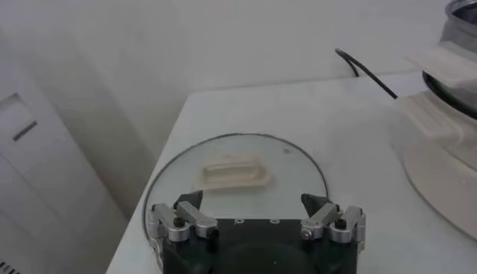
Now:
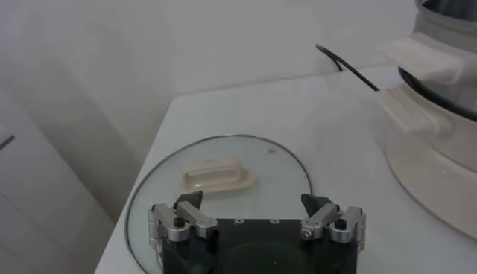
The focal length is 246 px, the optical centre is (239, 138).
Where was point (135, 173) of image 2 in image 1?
[146, 166]
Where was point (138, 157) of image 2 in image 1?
[151, 150]
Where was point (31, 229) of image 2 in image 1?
[49, 213]
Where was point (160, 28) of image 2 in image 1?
[183, 25]
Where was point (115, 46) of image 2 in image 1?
[138, 40]
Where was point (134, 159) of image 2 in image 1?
[147, 152]
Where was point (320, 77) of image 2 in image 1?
[337, 81]
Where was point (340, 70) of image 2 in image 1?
[357, 75]
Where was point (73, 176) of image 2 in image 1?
[89, 165]
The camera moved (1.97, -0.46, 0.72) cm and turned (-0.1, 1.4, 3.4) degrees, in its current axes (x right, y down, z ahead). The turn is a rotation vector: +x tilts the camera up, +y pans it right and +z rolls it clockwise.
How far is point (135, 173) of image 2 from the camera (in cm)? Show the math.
In image 1: (146, 166)
Lens distortion: small
With the camera's turn undone = (146, 166) rotated by (0.1, -1.4, -3.4) degrees = (141, 172)
Shift in x = 141 - 135 = 6 px, too small to triangulate
Depth by eye ≈ 83.4 cm
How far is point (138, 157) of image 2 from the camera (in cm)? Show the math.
In image 1: (151, 150)
Lens distortion: small
With the camera's turn undone = (151, 150) rotated by (0.1, -1.4, -3.4) degrees = (145, 155)
Shift in x = 145 - 138 = 7 px, too small to triangulate
Depth by eye ≈ 79.2 cm
